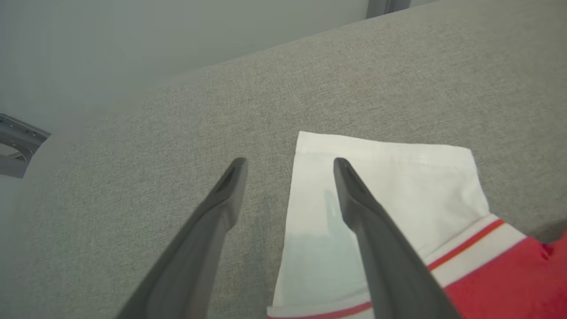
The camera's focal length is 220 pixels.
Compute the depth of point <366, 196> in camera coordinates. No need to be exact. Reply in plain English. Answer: Point <366, 196> appears at a camera distance of 8 cm.
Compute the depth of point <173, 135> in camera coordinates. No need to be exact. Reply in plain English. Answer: Point <173, 135> appears at a camera distance of 21 cm.
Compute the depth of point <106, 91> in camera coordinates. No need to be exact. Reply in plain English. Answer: Point <106, 91> appears at a camera distance of 54 cm.
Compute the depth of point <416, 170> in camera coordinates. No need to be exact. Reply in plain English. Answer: Point <416, 170> appears at a camera distance of 16 cm.
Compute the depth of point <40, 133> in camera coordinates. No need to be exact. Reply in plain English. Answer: Point <40, 133> appears at a camera distance of 60 cm.
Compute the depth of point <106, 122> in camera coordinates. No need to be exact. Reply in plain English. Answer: Point <106, 122> appears at a camera distance of 24 cm.
